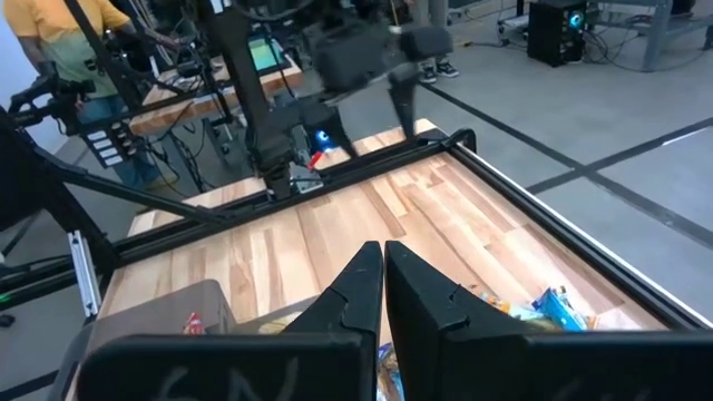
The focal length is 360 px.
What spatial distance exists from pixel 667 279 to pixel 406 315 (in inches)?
69.04

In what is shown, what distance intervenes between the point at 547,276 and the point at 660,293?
11.7 cm

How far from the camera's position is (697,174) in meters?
1.765

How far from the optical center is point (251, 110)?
24.18 inches

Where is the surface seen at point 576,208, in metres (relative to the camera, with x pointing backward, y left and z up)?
(-1.751, -1.080, -0.052)

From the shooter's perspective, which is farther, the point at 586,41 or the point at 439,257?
the point at 586,41

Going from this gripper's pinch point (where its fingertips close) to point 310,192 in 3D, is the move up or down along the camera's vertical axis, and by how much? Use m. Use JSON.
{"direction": "up", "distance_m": 0.031}

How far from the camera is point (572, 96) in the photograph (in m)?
2.697

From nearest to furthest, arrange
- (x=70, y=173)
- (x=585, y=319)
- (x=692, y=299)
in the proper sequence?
(x=585, y=319), (x=70, y=173), (x=692, y=299)

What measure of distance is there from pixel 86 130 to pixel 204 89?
0.539 meters

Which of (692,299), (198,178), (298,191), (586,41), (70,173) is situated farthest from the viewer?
(586,41)

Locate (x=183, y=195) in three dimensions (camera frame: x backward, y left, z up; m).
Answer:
(-1.839, 0.867, 0.014)

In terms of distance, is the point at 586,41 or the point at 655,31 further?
the point at 586,41

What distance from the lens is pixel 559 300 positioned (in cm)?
39.2

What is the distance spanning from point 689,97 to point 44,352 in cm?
396.5

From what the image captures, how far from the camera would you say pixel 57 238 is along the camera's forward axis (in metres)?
2.604

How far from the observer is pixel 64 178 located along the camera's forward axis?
59.7 cm

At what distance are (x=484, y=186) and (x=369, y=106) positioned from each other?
2856 mm

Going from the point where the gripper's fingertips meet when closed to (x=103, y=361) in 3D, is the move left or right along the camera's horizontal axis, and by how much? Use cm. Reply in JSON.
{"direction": "left", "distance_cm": 3.4}

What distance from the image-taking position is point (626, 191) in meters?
1.776

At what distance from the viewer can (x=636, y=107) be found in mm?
2374

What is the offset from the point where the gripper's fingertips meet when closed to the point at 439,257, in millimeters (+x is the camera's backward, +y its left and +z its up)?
(-443, -119, -72)

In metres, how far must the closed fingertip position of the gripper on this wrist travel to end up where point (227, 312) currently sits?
0.468

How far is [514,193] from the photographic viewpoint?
618 millimetres

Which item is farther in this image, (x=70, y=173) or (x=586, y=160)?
(x=586, y=160)

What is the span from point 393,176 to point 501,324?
70.7 centimetres

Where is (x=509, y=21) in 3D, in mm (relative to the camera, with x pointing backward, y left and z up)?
(-4072, -1760, 1994)
